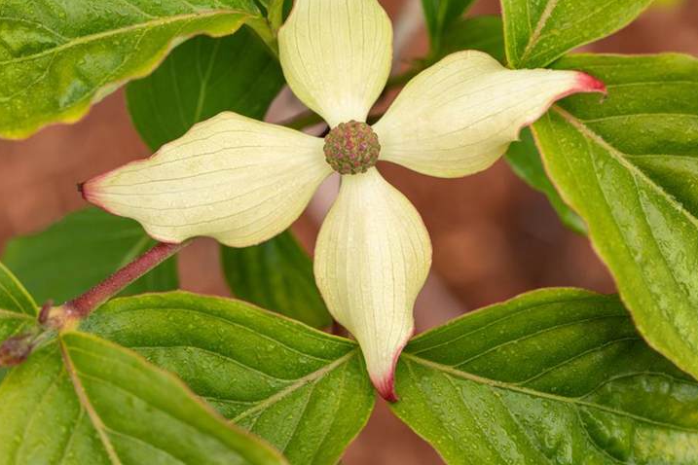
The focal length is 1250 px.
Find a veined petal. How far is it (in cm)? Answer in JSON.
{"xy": [217, 182], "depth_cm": 20.3}
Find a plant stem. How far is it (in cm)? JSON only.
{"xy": [120, 280], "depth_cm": 20.3}
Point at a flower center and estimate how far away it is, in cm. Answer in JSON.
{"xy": [351, 148], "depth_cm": 20.7}
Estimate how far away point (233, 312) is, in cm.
20.6
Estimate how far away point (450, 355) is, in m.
0.212
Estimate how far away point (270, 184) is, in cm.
20.8
